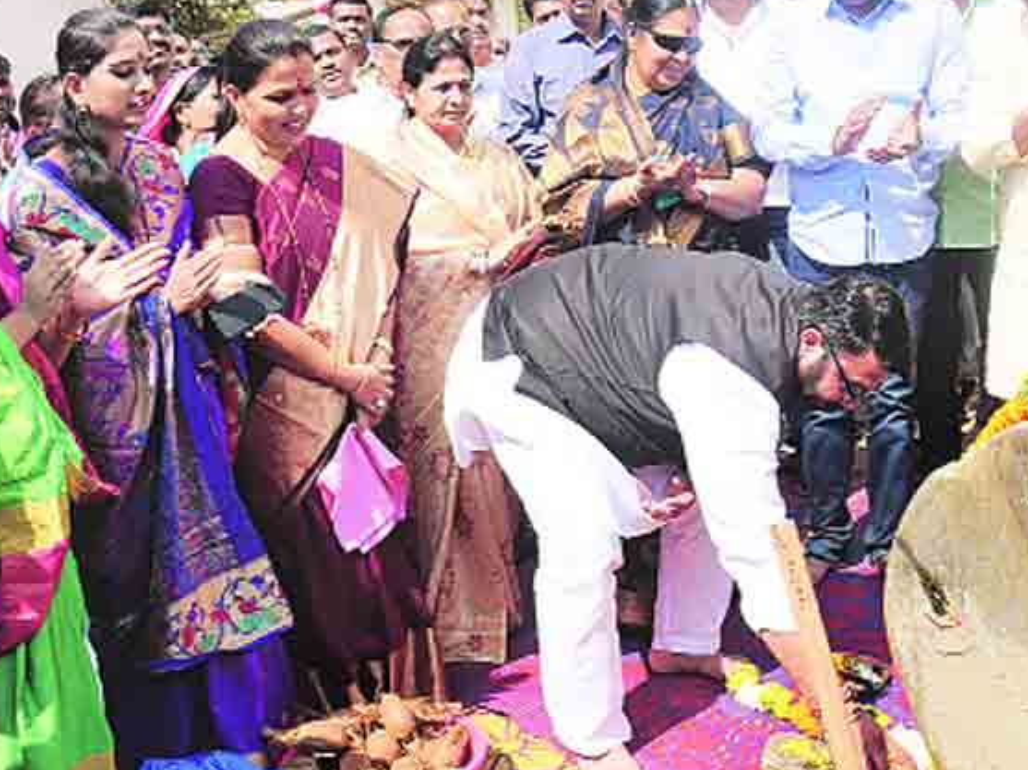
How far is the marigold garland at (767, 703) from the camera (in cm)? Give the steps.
Opposite edges: (724, 676), (821, 724)
Actual size ≈ 28.0 cm
Apparent size = √((821 − 724)² + (724 − 676)²) = 108 px
Focal length ≈ 1370 px
Distance from the camera = focal length × actual size / apparent size = 1370 × 28.0 / 108 = 355.2 cm
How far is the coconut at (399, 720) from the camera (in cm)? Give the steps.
Opposite edges: (397, 694), (397, 741)
Actual size ≈ 11.0 cm
Apparent size = 741 − 694 = 47 px
Distance from the camera = focal length × actual size / apparent size = 1370 × 11.0 / 47 = 320.6 cm
